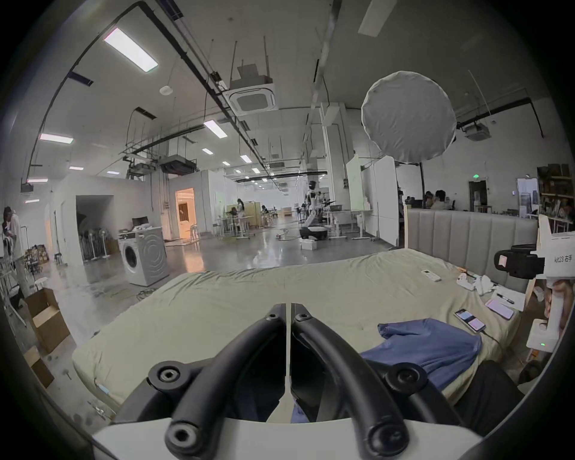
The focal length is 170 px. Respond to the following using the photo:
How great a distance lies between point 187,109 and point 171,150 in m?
2.19

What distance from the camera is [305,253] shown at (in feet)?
10.87

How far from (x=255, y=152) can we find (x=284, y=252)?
5514 millimetres

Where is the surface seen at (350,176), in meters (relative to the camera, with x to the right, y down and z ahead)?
(1.781, -1.542, 4.490)

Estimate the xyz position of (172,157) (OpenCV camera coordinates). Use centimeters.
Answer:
(-438.6, -280.4, 513.9)

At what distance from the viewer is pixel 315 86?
3.68m

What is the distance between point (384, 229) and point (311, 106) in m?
4.64

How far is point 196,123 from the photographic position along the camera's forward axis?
17.042ft

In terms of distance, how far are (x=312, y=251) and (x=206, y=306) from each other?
111.71 inches

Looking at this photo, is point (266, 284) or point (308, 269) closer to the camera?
point (266, 284)

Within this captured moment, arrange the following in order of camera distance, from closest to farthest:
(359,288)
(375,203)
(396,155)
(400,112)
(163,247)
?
(359,288) → (400,112) → (396,155) → (163,247) → (375,203)

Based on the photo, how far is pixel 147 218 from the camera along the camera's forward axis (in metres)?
5.68

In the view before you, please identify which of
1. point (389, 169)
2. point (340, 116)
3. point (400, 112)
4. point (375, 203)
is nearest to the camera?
point (400, 112)

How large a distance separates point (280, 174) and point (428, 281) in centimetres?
730.6

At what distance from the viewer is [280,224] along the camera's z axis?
6974mm

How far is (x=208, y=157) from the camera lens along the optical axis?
682.2 centimetres

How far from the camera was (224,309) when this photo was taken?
708 millimetres

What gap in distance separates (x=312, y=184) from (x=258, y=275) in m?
3.65

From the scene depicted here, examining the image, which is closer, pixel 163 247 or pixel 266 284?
pixel 266 284

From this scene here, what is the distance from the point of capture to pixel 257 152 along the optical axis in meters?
7.25

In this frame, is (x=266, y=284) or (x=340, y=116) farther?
(x=340, y=116)

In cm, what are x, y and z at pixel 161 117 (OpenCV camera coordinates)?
(-480.6, -432.9, 434.8)

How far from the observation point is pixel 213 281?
1.04m
